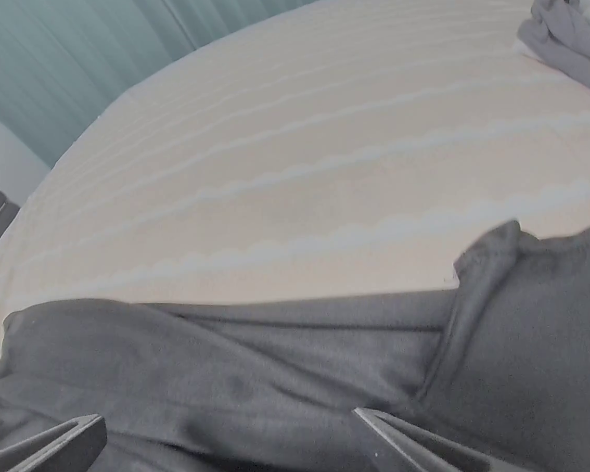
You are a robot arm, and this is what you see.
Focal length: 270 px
What's the depth of the surface at 128,48 in this frame?
A) 120.0cm
B) 68.9cm
Answer: A
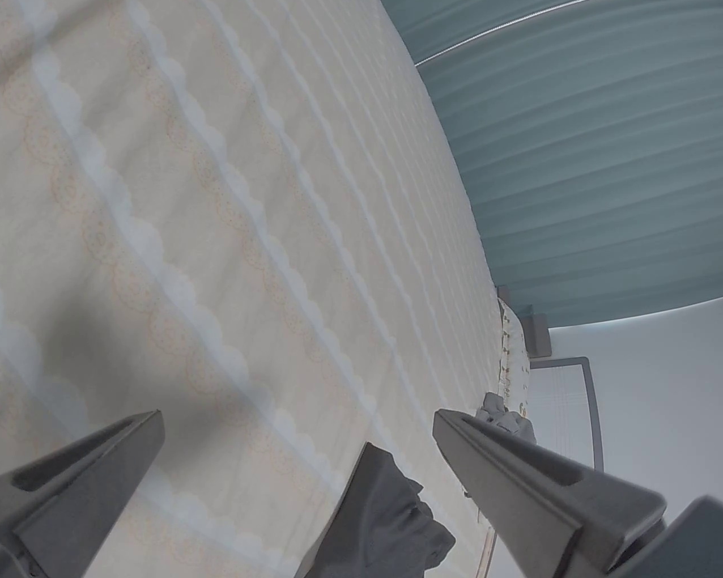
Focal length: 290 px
What's the depth of the surface at 281,502 in this frame?
A) 33.6cm
B) 16.8cm
Answer: B
